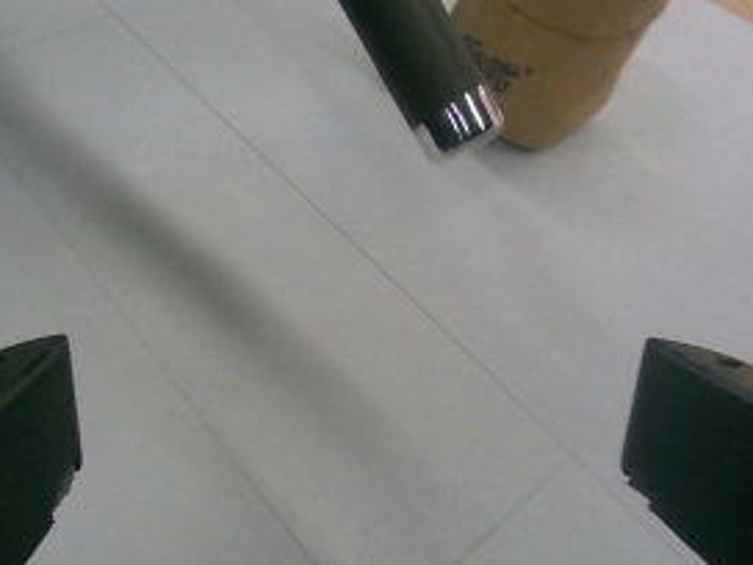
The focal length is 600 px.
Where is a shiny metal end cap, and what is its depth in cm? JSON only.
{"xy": [466, 126], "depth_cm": 12.9}
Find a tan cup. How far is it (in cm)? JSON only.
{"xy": [552, 48], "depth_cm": 23.7}
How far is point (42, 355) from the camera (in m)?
0.087
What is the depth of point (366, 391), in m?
0.212
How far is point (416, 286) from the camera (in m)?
0.237
